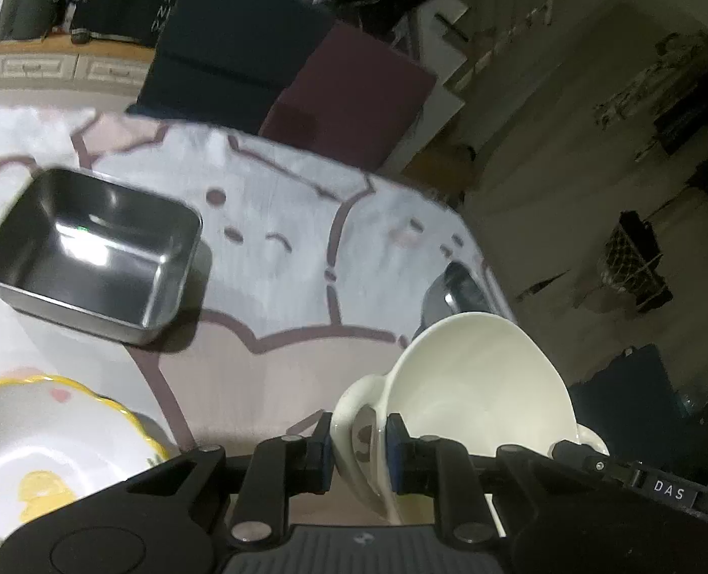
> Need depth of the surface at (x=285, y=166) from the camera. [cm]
around 40.9 cm
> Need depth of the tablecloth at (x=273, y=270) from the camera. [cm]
around 31.1 cm
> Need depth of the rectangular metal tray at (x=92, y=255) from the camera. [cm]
around 22.2 cm
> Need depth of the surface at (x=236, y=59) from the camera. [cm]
around 79.8 cm
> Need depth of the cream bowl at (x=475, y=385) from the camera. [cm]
around 20.9 cm
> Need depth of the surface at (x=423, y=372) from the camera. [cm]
around 18.7 cm
